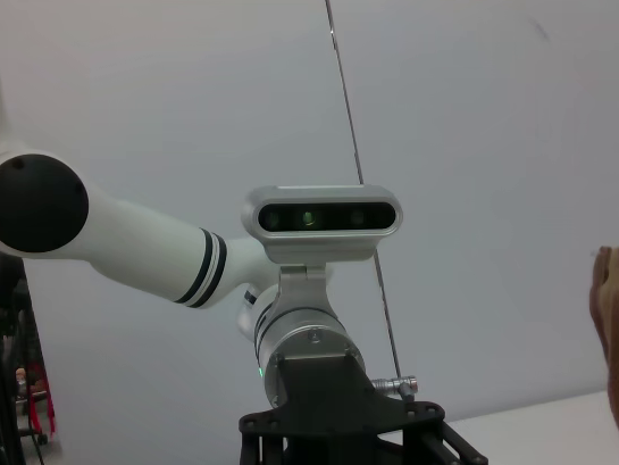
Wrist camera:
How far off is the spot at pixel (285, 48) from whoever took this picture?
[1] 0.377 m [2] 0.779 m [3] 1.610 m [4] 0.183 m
[2]
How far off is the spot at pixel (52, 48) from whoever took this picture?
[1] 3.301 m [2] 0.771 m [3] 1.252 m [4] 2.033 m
[2]
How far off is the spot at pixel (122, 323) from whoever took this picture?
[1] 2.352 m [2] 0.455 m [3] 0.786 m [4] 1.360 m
[3]
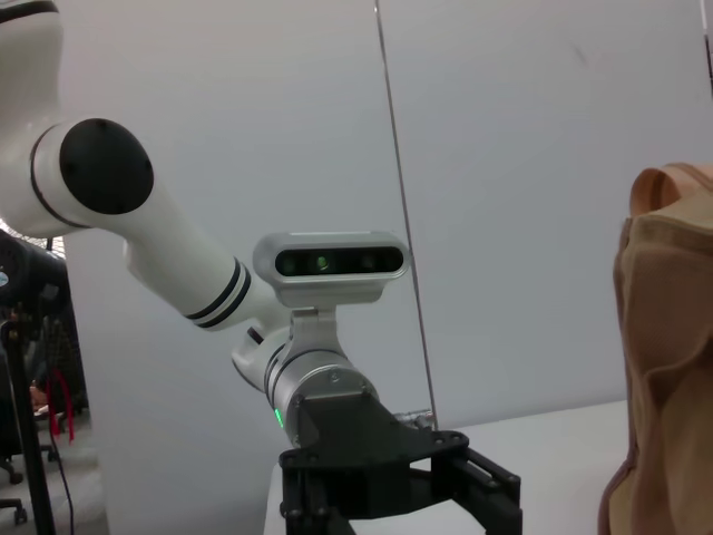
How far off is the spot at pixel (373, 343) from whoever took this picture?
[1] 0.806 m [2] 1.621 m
[1]
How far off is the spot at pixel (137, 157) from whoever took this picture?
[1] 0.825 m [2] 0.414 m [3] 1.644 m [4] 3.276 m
[2]
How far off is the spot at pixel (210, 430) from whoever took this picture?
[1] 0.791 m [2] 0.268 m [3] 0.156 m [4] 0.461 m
[1]
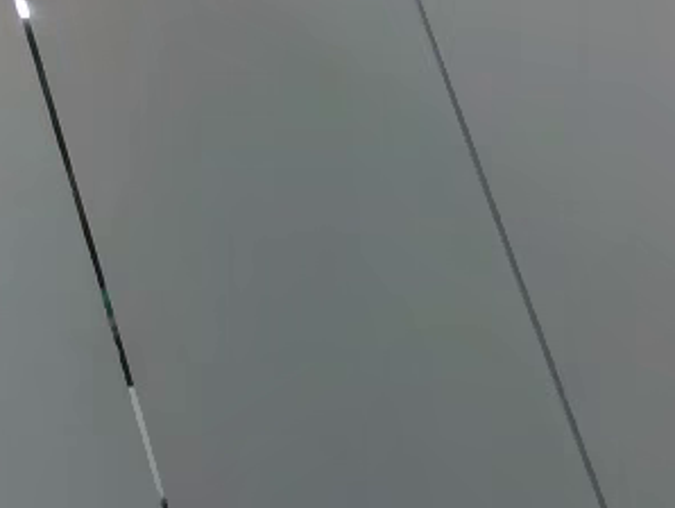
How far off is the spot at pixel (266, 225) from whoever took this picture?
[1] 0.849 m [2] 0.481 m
[1]
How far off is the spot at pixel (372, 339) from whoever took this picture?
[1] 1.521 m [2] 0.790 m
[2]
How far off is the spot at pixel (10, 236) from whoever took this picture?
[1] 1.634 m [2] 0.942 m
[2]
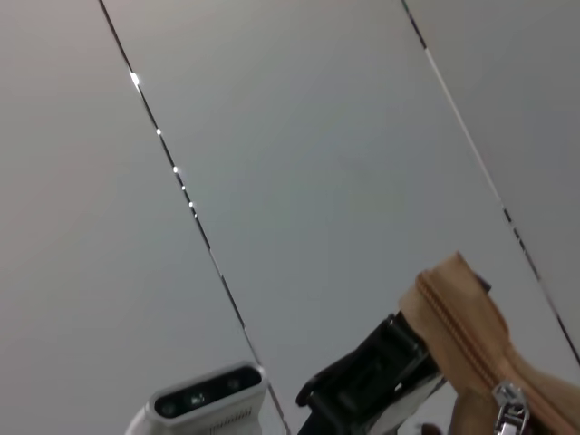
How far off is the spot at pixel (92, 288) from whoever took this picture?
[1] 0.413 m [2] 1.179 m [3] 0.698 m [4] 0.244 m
[3]
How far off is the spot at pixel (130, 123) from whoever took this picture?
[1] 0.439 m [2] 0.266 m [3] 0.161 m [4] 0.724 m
[4]
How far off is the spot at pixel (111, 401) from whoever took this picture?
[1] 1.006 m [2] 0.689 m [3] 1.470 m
[2]
